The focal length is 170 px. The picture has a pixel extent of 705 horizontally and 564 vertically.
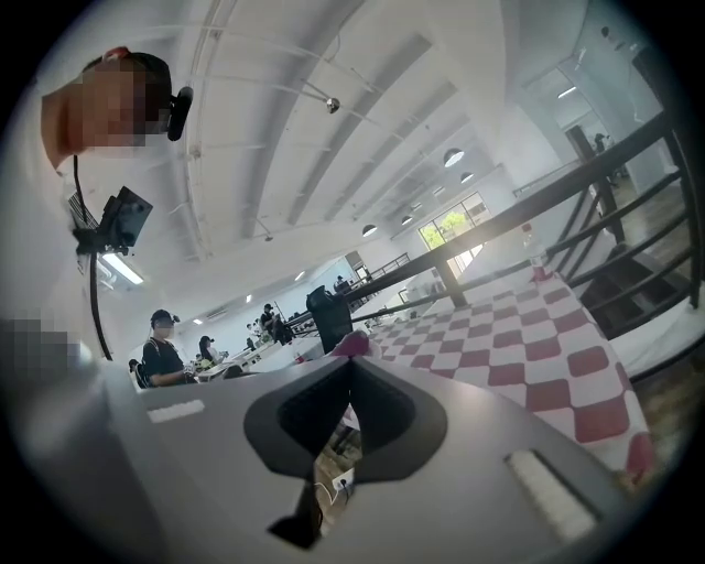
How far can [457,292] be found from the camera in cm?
78.8

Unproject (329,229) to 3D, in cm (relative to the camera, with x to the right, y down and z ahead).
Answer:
(-79.5, -179.5, 585.7)

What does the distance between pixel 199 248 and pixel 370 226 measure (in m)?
4.978

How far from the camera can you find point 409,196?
6.185 meters

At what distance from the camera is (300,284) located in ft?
18.531

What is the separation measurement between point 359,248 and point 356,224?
1.097 meters

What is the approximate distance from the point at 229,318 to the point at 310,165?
5310 mm

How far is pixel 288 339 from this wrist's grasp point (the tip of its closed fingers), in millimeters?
3358

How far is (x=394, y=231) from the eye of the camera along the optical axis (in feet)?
20.696

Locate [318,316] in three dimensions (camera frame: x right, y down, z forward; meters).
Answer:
(-0.306, 0.348, 1.506)

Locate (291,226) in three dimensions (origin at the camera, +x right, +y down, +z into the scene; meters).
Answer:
(-2.011, -1.759, 5.220)

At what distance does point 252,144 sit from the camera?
2216mm

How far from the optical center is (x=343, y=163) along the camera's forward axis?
3.798 metres

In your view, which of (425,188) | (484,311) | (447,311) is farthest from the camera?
(425,188)

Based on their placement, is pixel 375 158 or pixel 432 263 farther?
pixel 375 158

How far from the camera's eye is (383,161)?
13.317ft

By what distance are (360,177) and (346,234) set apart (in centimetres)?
204.3

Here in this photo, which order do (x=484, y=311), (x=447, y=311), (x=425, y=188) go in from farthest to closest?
(x=425, y=188)
(x=447, y=311)
(x=484, y=311)

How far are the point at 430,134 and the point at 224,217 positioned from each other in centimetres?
580.4

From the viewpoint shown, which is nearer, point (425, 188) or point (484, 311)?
point (484, 311)

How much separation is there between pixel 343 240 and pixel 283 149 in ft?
11.759

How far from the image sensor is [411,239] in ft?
20.008

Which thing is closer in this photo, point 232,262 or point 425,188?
point 232,262

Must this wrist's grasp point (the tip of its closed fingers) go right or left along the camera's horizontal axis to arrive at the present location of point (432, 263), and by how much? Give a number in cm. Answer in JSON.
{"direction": "right", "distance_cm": 43.5}

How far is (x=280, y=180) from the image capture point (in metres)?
3.363

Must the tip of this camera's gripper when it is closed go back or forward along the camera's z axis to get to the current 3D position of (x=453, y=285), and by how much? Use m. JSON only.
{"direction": "forward", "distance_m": 0.688}

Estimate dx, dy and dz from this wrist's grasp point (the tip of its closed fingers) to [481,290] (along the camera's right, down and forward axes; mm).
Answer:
(690, 5, 639)
